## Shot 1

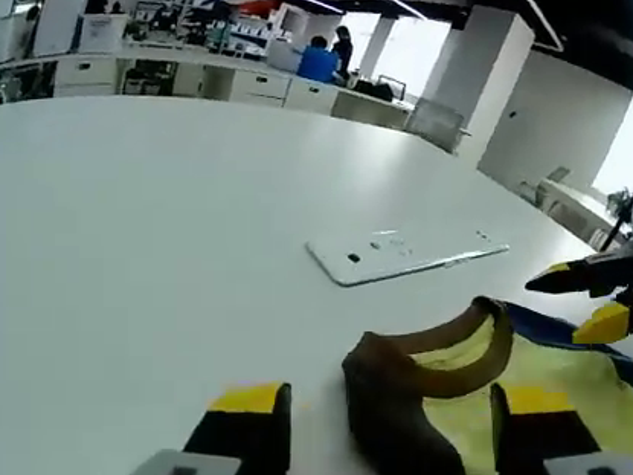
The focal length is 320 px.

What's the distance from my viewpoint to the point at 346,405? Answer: 0.147 m
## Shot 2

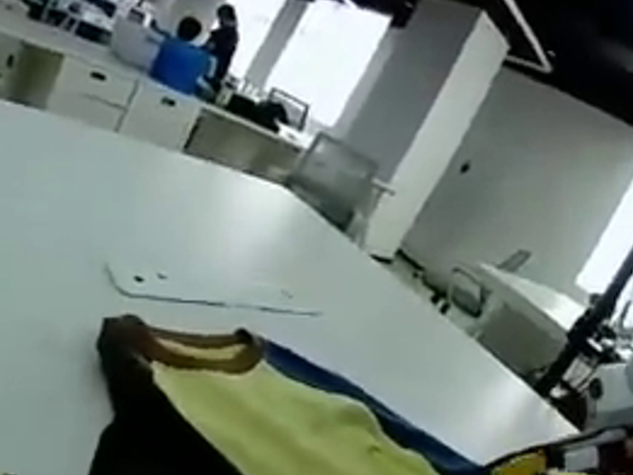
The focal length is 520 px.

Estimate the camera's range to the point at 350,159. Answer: 3.095 m
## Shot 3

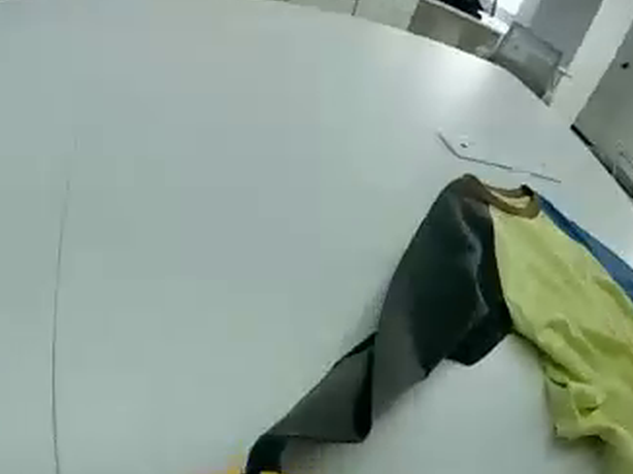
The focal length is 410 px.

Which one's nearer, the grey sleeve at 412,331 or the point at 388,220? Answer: the grey sleeve at 412,331
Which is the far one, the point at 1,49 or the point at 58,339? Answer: the point at 1,49
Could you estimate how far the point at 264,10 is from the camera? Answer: 0.753 m
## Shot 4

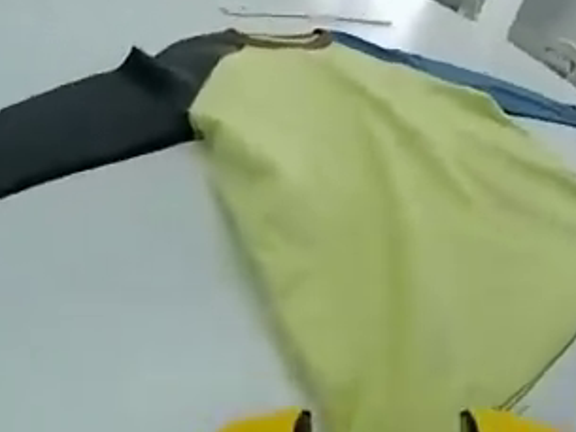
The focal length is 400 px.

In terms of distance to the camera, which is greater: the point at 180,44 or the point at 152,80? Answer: the point at 180,44
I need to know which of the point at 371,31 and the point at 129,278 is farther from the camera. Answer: the point at 371,31
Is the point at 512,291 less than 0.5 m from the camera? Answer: yes
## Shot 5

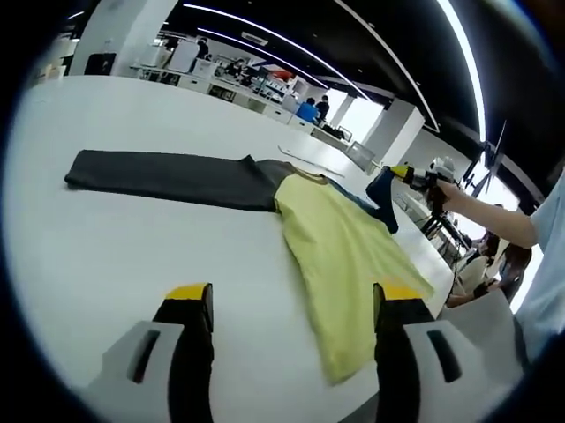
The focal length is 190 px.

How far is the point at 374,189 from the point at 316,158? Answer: 0.313 m
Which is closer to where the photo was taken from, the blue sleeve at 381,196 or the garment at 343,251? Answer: the garment
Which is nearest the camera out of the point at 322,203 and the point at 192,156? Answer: the point at 192,156
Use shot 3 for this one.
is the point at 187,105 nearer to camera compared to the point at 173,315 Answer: no
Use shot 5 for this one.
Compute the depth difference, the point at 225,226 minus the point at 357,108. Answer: -5.130 m
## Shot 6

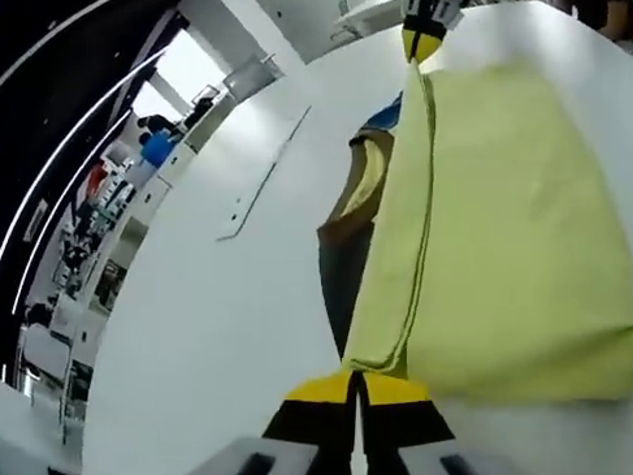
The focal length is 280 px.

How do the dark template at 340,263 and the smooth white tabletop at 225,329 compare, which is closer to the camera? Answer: the dark template
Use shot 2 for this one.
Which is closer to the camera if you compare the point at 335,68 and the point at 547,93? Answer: the point at 547,93
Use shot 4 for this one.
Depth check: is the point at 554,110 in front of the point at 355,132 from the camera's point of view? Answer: no
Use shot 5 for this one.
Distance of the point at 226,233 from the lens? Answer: 0.196 m
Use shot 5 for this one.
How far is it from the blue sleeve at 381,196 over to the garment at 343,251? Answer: 0.266 m
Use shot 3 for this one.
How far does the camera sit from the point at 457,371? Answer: 0.273 m
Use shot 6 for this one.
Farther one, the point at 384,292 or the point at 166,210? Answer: the point at 166,210
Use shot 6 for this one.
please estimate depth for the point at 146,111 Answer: 4.780 m
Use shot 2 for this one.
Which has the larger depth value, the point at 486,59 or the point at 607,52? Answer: the point at 486,59
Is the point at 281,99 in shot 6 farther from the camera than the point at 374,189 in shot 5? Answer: yes
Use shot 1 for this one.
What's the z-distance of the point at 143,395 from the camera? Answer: 0.122 m
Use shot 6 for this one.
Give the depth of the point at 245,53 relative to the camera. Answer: 3.392 m
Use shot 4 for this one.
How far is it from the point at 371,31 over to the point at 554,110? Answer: 0.307 m
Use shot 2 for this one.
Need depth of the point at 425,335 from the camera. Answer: 0.835 m
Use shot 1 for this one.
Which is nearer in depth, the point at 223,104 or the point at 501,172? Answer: the point at 223,104
